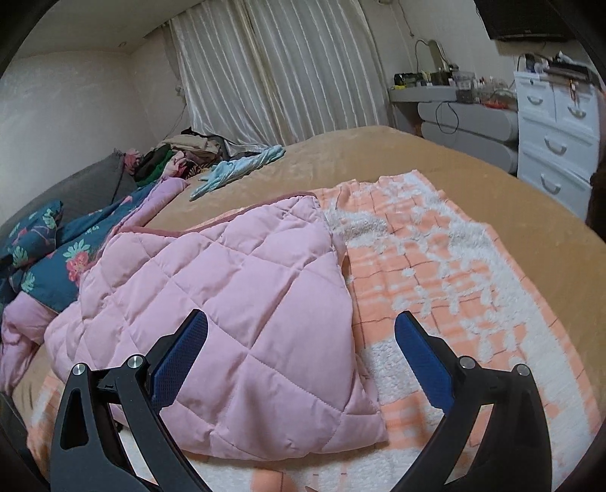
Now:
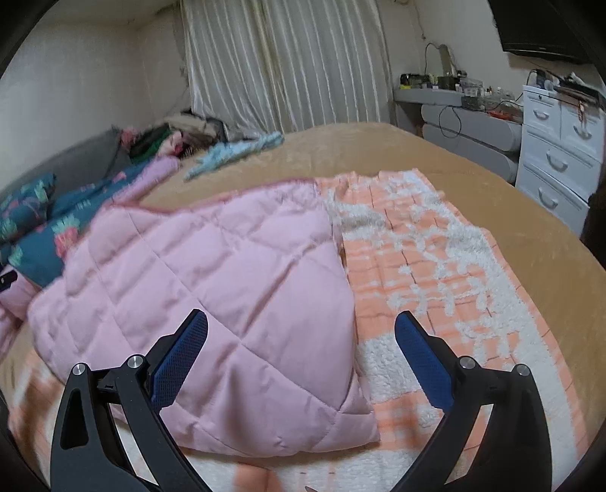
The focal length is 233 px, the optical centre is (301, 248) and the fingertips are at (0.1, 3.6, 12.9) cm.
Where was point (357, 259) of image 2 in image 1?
[361, 266]
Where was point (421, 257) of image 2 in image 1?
[424, 258]
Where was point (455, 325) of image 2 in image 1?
[460, 323]
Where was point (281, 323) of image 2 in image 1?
[285, 332]
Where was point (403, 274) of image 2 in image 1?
[406, 276]
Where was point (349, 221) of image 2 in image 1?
[351, 229]
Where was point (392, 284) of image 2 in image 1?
[396, 288]
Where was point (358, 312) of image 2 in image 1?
[363, 317]
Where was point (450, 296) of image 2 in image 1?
[454, 294]
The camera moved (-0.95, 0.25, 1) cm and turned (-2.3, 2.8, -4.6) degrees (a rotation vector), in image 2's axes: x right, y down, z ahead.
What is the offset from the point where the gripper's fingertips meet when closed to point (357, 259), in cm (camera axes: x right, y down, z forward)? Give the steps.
Match in image 1: (361, 266)
Lens distortion: small
With the camera's turn undone = (361, 266) rotated by (2.3, -2.8, 4.6) degrees = (348, 261)
Shift in x = 348 - 357 = -9 px, too small to triangulate
Depth ≈ 29.8 cm
Right of the camera ≈ 7.3 cm
Down from the camera ≈ 1.5 cm
From the fingertips = (right, down, depth) - fingertips = (7.3, 1.5, 29.8) - (0.1, 3.6, 12.9) = (7.2, -2.1, 16.9) cm
Between the fingers? no
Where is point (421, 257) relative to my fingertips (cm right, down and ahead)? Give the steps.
Match in image 1: (424, 258)
Lens distortion: large, but it mostly cancels out here
With the camera's turn undone = (424, 258) rotated by (2.3, -2.8, 4.6) degrees = (409, 258)
Shift in x = 409 - 421 = -12 px
Pixels from centre = 409 - 301 = 108 px
Depth = (focal length × move right - pixels from centre × move ahead) / shift = (233 × (-0.95) - 108 × 1) / (-12) = (-221.35 - 108) / (-12) = -329.35 / (-12) = 27.4 cm
Right of the camera ≈ 15.7 cm
Down from the camera ≈ 1.1 cm
From the fingertips = (right, down, depth) - fingertips = (15.7, 1.1, 27.4) - (0.1, 3.6, 12.9) = (15.6, -2.5, 14.5) cm
Between the fingers? no
